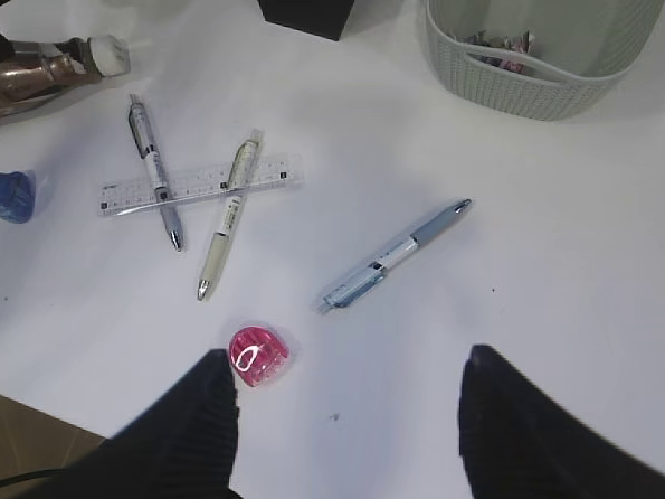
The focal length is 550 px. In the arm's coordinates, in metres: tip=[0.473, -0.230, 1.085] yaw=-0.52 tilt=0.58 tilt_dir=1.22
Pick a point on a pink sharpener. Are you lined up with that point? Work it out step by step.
Pink sharpener: pixel (256, 351)
Where the gripper would land: (381, 337)
Gap right in the image ≈ -0.092 m
Gap up in the image ≈ -0.009 m
Image right, in the arm's axes = (cos(yaw), sin(yaw)) = (cos(-0.52), sin(-0.52)) = (0.868, -0.497)
Image up, in the arm's axes = (-sin(yaw), cos(yaw)) = (0.497, 0.868)
Move = gap right × image right + gap up × image up = -0.092 × (0.868, -0.497) + (-0.009) × (0.497, 0.868) = (-0.084, 0.038) m
New position = tip + move = (0.473, -0.230) + (-0.084, 0.038) = (0.389, -0.192) m
Distance to move = √((-0.084)² + 0.038²) = 0.092 m
Lined up (within 0.02 m)? 0.092 ≥ 0.02, so no
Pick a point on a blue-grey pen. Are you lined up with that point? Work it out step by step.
Blue-grey pen: pixel (366, 280)
Where the gripper would land: (381, 337)
Gap right in the image ≈ -0.011 m
Gap up in the image ≈ 0.044 m
Image right, in the arm's axes = (cos(yaw), sin(yaw)) = (cos(-0.52), sin(-0.52)) = (0.868, -0.497)
Image up, in the arm's axes = (-sin(yaw), cos(yaw)) = (0.497, 0.868)
Move = gap right × image right + gap up × image up = -0.011 × (0.868, -0.497) + 0.044 × (0.497, 0.868) = (0.012, 0.044) m
New position = tip + move = (0.473, -0.230) + (0.012, 0.044) = (0.485, -0.186) m
Distance to move = √(0.012² + 0.044²) = 0.046 m
Lined up (within 0.02 m)? 0.046 ≥ 0.02, so no
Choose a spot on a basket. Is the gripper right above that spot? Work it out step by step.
Basket: pixel (589, 39)
Where the gripper would land: (381, 337)
Gap right in the image ≈ 0.175 m
Gap up in the image ≈ 0.242 m
Image right, in the arm's axes = (cos(yaw), sin(yaw)) = (cos(-0.52), sin(-0.52)) = (0.868, -0.497)
Image up, in the arm's axes = (-sin(yaw), cos(yaw)) = (0.497, 0.868)
Move = gap right × image right + gap up × image up = 0.175 × (0.868, -0.497) + 0.242 × (0.497, 0.868) = (0.272, 0.123) m
New position = tip + move = (0.473, -0.230) + (0.272, 0.123) = (0.745, -0.107) m
Distance to move = √(0.272² + 0.123²) = 0.299 m
Lined up (within 0.02 m)? 0.299 ≥ 0.02, so no
